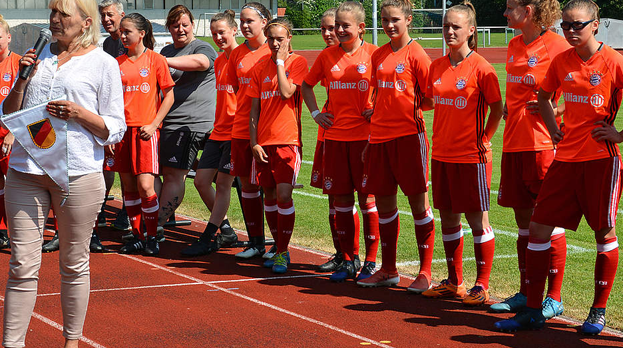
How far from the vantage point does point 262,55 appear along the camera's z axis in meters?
7.88

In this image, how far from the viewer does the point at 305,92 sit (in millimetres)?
7383

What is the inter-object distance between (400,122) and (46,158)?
2.90 meters

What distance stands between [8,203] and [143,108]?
133 inches

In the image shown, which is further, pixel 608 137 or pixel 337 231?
pixel 337 231

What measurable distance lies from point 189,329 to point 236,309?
54 cm

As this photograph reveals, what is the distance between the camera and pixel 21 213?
4.83 meters

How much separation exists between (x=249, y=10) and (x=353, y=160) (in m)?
1.71

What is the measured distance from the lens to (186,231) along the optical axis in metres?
9.50

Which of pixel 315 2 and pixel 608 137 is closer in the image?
pixel 608 137

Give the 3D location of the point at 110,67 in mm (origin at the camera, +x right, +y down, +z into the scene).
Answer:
(-1093, -580, 5026)

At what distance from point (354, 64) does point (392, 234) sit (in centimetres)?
135

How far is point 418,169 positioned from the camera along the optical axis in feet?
22.3

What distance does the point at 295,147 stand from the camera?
299 inches

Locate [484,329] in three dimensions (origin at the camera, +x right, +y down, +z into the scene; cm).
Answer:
(113, 102, 598)

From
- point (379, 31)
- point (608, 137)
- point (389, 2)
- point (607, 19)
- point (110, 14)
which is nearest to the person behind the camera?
point (608, 137)

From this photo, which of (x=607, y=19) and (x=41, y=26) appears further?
(x=607, y=19)

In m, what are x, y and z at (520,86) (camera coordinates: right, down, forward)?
(1.44, -0.60, 6.28)

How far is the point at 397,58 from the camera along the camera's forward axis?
22.5 ft

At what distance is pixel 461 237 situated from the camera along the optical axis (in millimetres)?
6723

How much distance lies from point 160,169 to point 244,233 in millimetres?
1137

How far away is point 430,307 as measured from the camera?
6.54 metres

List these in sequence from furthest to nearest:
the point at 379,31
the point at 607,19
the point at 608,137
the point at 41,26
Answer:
the point at 379,31 > the point at 607,19 > the point at 41,26 > the point at 608,137
